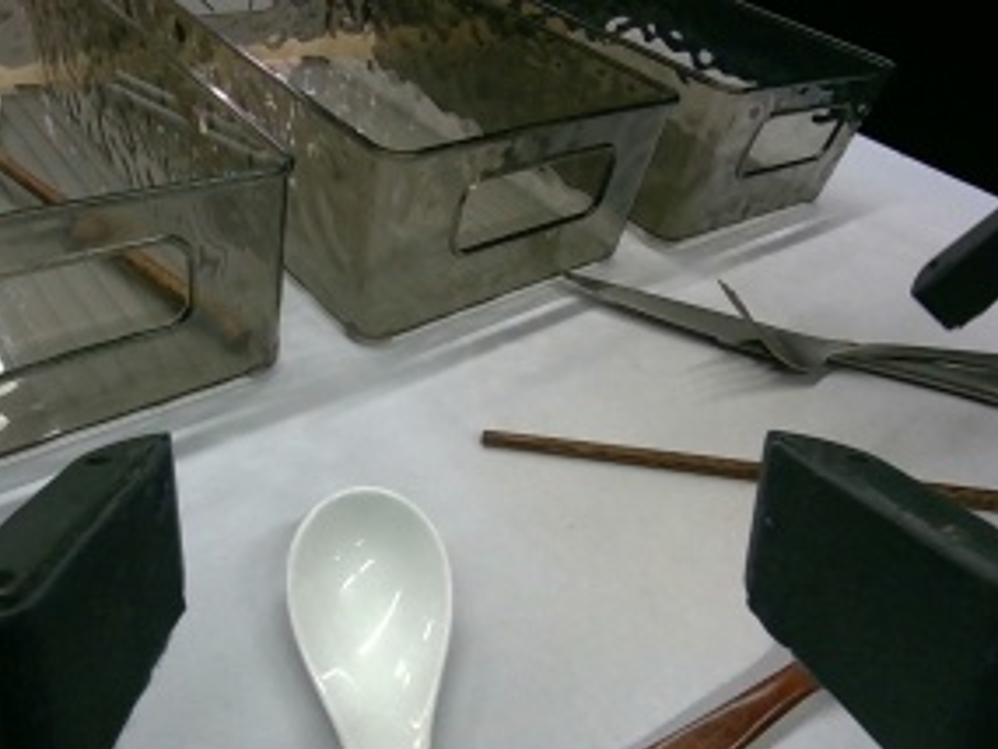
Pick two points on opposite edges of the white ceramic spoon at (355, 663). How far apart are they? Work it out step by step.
Actual size ≈ 3.4 cm
Edges: (302, 663), (442, 663)
Size in pixels = 442 - 302 = 140 px
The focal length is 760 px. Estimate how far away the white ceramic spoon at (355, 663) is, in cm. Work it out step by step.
Distance = focal length × actual size / size in pixels = 760 × 3.4 / 140 = 18.5 cm
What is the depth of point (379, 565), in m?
0.198
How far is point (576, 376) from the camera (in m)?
0.290
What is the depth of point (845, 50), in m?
0.409
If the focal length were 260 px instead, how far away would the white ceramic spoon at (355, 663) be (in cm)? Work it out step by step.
Distance = focal length × actual size / size in pixels = 260 × 3.4 / 140 = 6.3 cm
